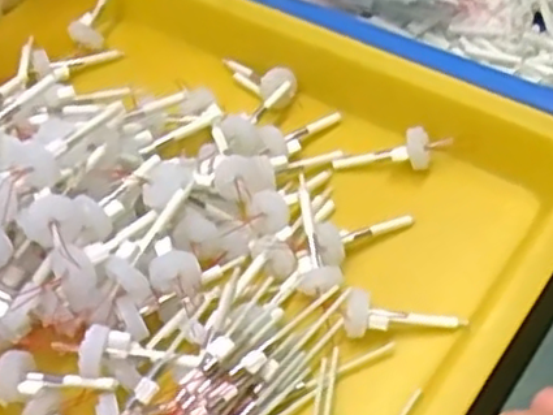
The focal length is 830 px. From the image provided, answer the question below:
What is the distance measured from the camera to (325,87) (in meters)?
0.439

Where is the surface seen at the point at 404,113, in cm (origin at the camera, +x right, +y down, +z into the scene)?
(6.4, -4.7, 41.7)

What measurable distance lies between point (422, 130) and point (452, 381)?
0.452ft

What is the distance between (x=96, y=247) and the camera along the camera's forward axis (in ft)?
1.112

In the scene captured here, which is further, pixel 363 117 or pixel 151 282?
pixel 363 117

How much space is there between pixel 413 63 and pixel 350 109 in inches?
1.63

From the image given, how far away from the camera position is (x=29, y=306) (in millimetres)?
343

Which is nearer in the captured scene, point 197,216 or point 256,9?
point 197,216

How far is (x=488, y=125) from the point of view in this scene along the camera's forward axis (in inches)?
15.38

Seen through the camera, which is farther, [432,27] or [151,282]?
[432,27]

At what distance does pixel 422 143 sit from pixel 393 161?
1.7cm

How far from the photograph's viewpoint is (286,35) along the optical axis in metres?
0.443

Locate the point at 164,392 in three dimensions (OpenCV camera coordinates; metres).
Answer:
(-0.045, 0.075, 0.338)

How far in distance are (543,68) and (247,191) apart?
0.535ft

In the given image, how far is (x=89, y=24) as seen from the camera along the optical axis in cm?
48.5

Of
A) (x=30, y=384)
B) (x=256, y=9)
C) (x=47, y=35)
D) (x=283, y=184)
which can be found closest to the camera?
(x=30, y=384)

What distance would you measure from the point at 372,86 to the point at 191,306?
151 millimetres

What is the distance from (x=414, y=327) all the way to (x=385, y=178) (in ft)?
0.291

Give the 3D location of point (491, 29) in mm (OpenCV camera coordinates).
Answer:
(115, -95, 445)

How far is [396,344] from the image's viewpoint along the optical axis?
1.162ft

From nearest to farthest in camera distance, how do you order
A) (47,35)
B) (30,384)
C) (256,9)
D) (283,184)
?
1. (30,384)
2. (283,184)
3. (256,9)
4. (47,35)

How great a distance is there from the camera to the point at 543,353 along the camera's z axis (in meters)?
0.349

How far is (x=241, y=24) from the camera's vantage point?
0.458 m
